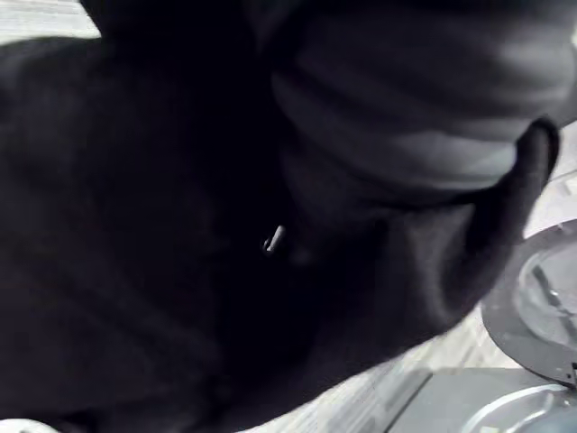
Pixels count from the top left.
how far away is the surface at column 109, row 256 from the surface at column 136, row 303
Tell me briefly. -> Roughly 2.2cm.
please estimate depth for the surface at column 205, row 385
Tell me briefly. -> Roughly 11.5cm.
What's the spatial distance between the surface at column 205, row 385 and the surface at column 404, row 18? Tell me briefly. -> Approximately 13.5cm.
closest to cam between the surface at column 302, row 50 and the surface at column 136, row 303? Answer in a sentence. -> The surface at column 302, row 50 is the nearer one.
